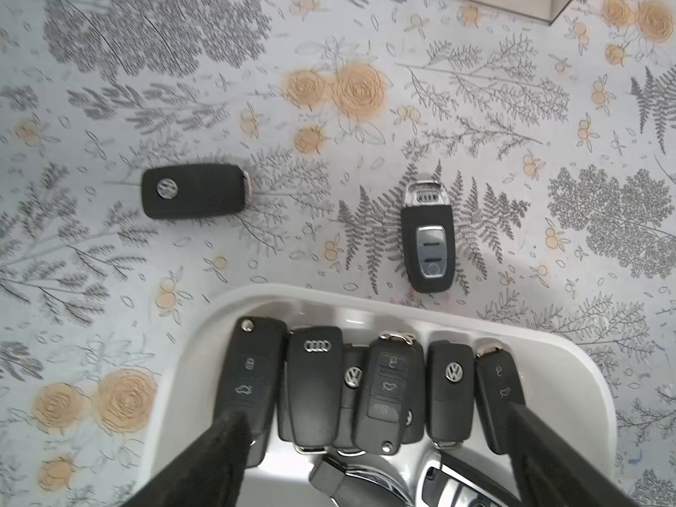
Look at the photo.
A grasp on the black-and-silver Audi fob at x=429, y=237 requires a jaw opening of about 39 millimetres.
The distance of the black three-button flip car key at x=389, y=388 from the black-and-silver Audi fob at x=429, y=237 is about 102 millimetres.
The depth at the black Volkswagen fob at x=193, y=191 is 194 millimetres.
